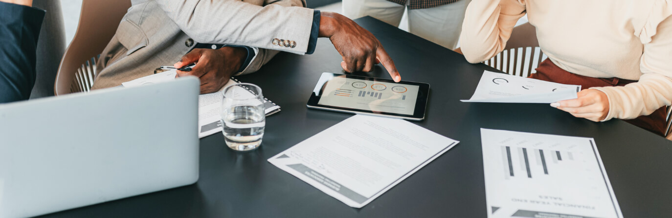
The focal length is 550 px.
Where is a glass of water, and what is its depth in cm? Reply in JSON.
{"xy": [243, 116], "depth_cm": 90.2}
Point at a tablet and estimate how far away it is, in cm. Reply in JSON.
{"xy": [369, 95], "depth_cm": 108.4}
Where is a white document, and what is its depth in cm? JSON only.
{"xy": [362, 157], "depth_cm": 89.1}
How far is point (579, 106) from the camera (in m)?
1.02
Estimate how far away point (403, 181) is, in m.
0.85
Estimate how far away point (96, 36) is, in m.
1.41
